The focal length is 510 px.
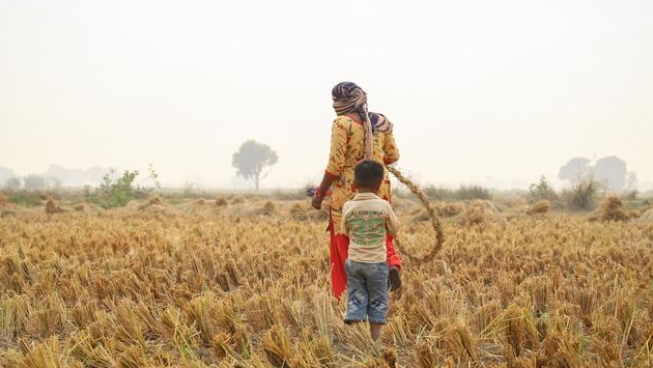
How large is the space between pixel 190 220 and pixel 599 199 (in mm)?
13033

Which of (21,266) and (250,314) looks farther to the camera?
(21,266)

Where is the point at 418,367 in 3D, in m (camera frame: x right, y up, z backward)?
(0.50, -1.00, -2.82)

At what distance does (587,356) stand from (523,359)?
0.65 meters

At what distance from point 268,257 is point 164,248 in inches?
66.9

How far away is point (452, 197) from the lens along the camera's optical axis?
857 inches

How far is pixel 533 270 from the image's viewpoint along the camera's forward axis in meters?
5.23

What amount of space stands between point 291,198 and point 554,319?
20.4 m

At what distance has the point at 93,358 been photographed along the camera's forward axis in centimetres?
322

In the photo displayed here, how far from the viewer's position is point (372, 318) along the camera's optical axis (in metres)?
3.31

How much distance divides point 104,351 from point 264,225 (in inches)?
264

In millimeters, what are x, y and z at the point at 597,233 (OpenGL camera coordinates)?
(4250, -780, -8007)

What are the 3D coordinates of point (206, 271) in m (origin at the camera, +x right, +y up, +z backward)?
(-1.27, -0.92, -5.51)

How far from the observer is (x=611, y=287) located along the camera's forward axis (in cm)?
442

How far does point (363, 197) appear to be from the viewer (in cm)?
337

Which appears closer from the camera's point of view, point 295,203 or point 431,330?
point 431,330

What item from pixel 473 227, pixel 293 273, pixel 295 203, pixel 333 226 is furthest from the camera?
pixel 295 203

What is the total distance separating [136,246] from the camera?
6.80 m

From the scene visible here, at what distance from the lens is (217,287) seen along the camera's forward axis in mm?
4753

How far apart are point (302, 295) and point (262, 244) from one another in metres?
2.97

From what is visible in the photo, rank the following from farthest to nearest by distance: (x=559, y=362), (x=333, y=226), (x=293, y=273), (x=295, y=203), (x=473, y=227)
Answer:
(x=295, y=203), (x=473, y=227), (x=293, y=273), (x=333, y=226), (x=559, y=362)

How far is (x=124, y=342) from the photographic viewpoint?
3.51 m

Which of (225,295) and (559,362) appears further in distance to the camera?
(225,295)
